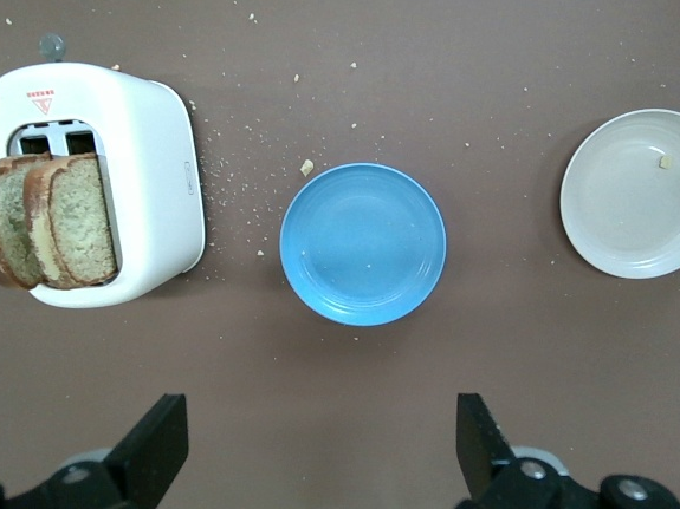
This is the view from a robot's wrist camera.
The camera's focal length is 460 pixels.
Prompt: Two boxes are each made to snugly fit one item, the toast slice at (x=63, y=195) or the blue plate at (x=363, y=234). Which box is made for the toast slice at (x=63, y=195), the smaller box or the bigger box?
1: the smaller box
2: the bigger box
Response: 1

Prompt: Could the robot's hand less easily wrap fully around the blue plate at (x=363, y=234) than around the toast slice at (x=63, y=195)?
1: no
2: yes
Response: 2

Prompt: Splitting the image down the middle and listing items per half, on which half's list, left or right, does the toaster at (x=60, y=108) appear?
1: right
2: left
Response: 2

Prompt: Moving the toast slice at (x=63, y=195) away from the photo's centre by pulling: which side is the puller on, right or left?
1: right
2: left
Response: 2

